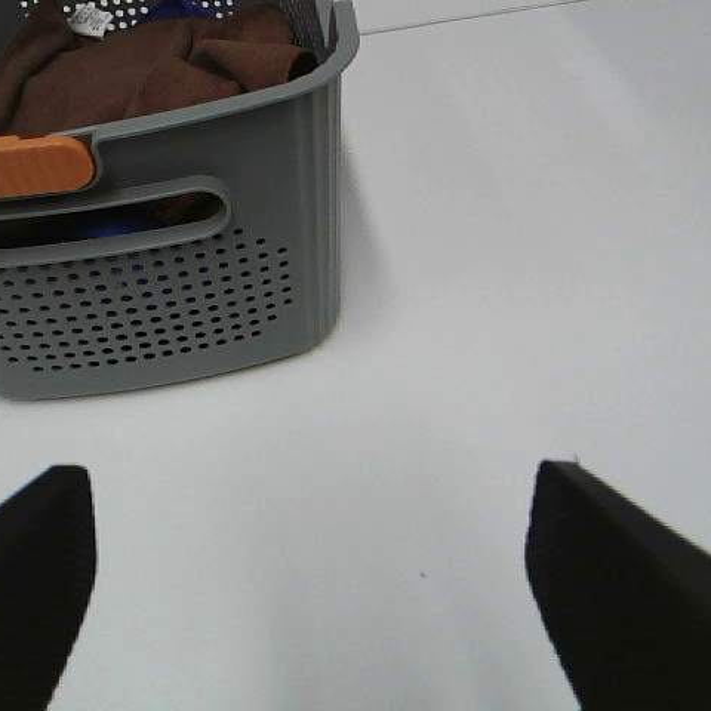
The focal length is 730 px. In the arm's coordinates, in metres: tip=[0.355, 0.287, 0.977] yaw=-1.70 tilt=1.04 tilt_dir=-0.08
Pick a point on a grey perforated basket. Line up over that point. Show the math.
Grey perforated basket: at (150, 296)
Spot straight below the gripper: below the picture
Error right in the picture ≈ -0.091 m
Error up in the picture ≈ 0.193 m
Picture right, in the arm's axes = (cos(yaw), sin(yaw)) = (cos(-1.70), sin(-1.70)) = (-0.129, -0.992)
Picture up, in the arm's axes = (-sin(yaw), cos(yaw)) = (0.992, -0.129)
Move = error right * picture right + error up * picture up = -0.091 * (-0.129, -0.992) + 0.193 * (0.992, -0.129) = (0.203, 0.065) m
Goal = tip + move = (0.355, 0.287) + (0.203, 0.065) = (0.558, 0.352) m
Distance to move = sqrt(0.203^2 + 0.065^2) = 0.213 m
Lined up already (within 0.02 m)? 0.213 >= 0.02, so no
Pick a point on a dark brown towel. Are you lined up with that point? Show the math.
Dark brown towel: at (135, 74)
Spot straight below the gripper: below the picture
Error right in the picture ≈ -0.107 m
Error up in the picture ≈ 0.325 m
Picture right, in the arm's axes = (cos(yaw), sin(yaw)) = (cos(-1.70), sin(-1.70)) = (-0.129, -0.992)
Picture up, in the arm's axes = (-sin(yaw), cos(yaw)) = (0.992, -0.129)
Move = error right * picture right + error up * picture up = -0.107 * (-0.129, -0.992) + 0.325 * (0.992, -0.129) = (0.336, 0.064) m
Goal = tip + move = (0.355, 0.287) + (0.336, 0.064) = (0.691, 0.351) m
Distance to move = sqrt(0.336^2 + 0.064^2) = 0.342 m
Lined up (within 0.02 m)? 0.342 >= 0.02, so no
